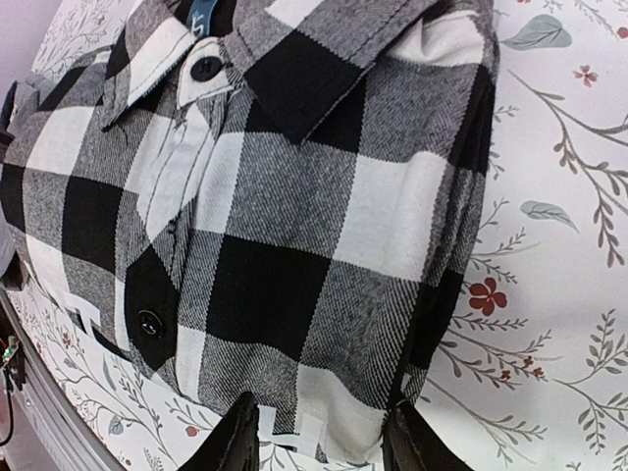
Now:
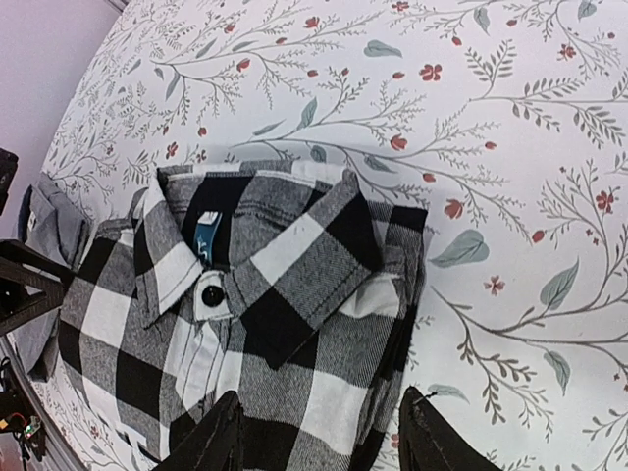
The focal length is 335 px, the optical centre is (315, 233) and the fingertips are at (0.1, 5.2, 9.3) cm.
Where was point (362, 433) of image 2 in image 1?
[436, 261]
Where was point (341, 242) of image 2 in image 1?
out of view
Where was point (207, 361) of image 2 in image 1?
[188, 156]
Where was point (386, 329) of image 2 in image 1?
[467, 75]
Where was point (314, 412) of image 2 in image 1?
[357, 227]
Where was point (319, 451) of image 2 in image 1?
[365, 293]
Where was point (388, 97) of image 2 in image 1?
out of view
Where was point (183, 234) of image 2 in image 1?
[175, 15]
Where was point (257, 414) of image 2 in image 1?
[262, 234]
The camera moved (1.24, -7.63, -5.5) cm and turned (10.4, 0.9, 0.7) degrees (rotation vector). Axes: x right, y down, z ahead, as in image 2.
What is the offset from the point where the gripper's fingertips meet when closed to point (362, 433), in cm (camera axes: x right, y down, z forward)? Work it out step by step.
Same point in image 1: (436, 261)
Lens distortion: too large to triangulate
Depth ≈ 14.9 cm
Right of the camera ≈ 2.4 cm
Down from the camera ≈ 10.2 cm
From the fingertips = (right, down, depth) − fingertips = (2.4, 10.2, 14.9) − (0.1, 5.2, 9.3) = (2.3, 5.0, 5.6) cm
Between the fingers? no
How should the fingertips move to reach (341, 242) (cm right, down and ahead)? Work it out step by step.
Same point in image 1: out of view, so can't triangulate
Depth ≈ 15.4 cm
Right of the camera = (x − centre x) × depth ÷ focal length = (341 − 315) × 15.4 ÷ 335 = 1.2 cm
Down from the camera = (y − centre y) × depth ÷ focal length = (242 − 233) × 15.4 ÷ 335 = 0.4 cm
From the fingertips = (right, down, depth) − fingertips = (1.2, 0.4, 15.4) − (0.1, 5.2, 9.3) = (1.1, -4.8, 6.1) cm
Between the fingers? no
